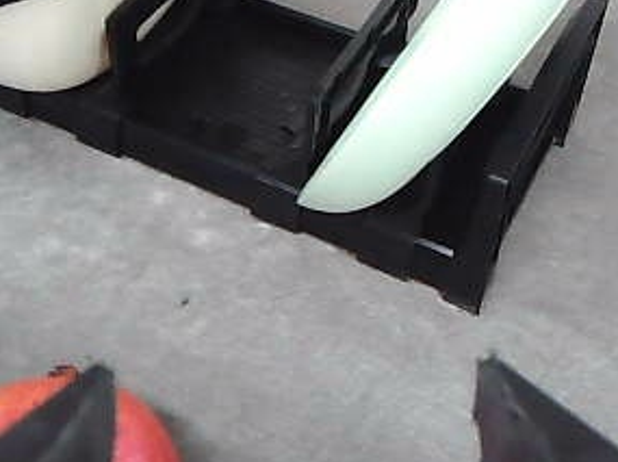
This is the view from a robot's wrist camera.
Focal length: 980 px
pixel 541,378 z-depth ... 37.6 cm.
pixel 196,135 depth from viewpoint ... 44.2 cm.
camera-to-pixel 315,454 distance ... 35.6 cm.
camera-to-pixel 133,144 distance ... 43.3 cm.
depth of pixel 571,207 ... 42.8 cm.
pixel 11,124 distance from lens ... 45.3 cm.
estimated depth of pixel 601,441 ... 10.5 cm.
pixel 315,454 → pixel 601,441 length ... 25.9 cm.
